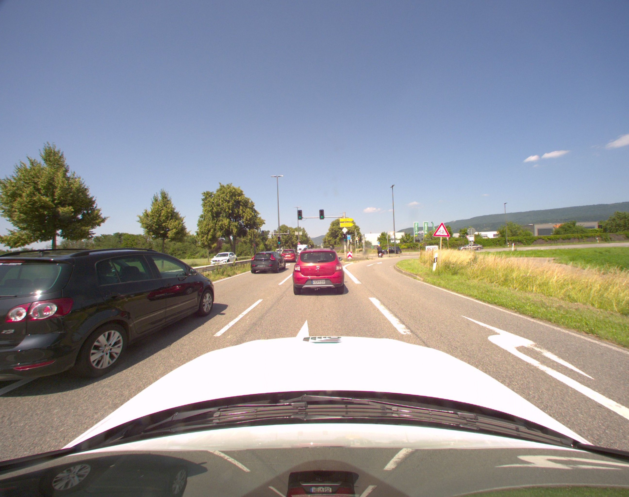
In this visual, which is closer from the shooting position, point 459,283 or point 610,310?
point 610,310

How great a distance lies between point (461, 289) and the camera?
25.4ft

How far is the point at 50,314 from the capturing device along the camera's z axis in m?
2.44

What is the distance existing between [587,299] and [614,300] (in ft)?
1.45

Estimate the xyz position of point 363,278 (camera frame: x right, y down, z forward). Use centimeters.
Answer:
(220, 155, 1155)

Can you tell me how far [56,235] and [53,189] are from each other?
3694mm

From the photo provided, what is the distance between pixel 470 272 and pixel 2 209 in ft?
99.7

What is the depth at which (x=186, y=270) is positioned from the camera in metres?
4.76

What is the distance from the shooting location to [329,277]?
7.35m

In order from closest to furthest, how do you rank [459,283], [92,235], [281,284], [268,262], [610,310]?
[610,310] < [459,283] < [281,284] < [268,262] < [92,235]

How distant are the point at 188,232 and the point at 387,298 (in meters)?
31.7

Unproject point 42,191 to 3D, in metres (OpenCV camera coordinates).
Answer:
(-20.72, -4.11, 17.63)

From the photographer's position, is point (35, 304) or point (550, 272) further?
point (550, 272)

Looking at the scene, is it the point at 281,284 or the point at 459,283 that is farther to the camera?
the point at 281,284

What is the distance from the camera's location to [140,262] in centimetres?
375

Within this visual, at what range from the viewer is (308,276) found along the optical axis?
7.43 meters

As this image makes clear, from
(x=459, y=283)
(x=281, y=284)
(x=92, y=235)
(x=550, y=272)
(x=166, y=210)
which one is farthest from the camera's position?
(x=166, y=210)

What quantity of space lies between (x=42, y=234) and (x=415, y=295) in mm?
26006

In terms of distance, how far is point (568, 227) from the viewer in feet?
183

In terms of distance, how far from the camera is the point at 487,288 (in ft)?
25.3

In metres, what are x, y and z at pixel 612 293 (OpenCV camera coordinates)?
(7.21, 1.13, 5.78)

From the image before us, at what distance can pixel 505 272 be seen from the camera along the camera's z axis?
9435 mm

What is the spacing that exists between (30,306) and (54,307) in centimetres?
17
